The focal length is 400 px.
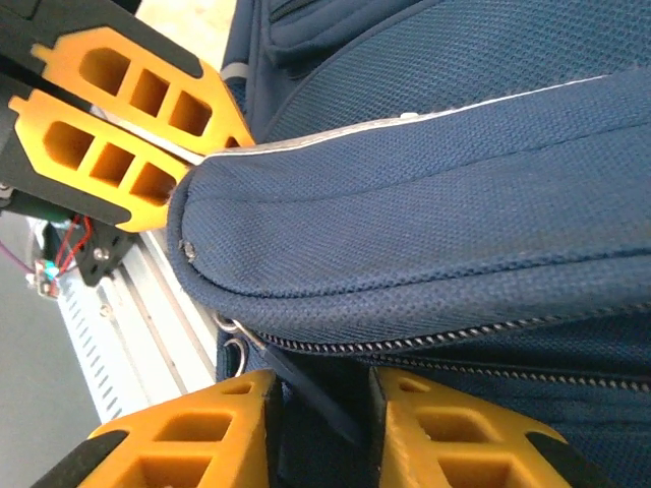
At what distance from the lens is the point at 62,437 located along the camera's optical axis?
0.336m

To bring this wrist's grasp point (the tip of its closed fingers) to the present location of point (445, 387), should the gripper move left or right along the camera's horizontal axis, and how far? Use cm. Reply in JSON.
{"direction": "right", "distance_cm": 2.3}

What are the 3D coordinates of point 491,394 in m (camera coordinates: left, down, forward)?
(-0.039, 0.036, 0.093)

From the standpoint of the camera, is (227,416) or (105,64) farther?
(105,64)

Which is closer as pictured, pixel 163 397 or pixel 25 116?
pixel 25 116

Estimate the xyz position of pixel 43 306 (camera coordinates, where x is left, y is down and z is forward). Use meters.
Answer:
(0.287, 0.064, 0.398)

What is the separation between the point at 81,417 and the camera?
0.333 metres

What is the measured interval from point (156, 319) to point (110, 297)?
6.5cm

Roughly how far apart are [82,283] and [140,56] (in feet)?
1.087

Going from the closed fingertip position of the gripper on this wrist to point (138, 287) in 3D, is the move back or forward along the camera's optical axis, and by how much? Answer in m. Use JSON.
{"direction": "forward", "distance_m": 0.242}

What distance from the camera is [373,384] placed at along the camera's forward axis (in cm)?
8.5

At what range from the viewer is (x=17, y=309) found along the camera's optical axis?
0.414m

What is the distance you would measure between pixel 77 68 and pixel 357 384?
4.41 inches

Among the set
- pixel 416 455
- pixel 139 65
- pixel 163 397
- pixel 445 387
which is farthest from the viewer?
pixel 163 397

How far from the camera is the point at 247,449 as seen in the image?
0.061 metres

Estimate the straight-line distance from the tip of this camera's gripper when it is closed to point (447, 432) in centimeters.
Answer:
3.0

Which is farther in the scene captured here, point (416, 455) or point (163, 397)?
point (163, 397)

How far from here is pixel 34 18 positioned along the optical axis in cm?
10.5

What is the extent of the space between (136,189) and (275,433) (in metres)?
0.071

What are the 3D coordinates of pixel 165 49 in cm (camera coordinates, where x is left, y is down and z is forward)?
(4.6, -5.5, 11.2)

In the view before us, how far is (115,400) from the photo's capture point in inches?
12.59

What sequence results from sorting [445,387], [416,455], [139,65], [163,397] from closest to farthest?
[416,455]
[445,387]
[139,65]
[163,397]

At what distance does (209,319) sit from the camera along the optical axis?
292 millimetres

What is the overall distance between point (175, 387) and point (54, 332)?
177mm

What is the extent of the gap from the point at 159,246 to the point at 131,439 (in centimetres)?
29.4

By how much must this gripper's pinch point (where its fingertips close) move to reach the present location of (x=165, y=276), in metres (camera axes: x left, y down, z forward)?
(0.132, -0.009, 0.227)

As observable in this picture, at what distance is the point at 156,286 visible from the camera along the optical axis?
32.4cm
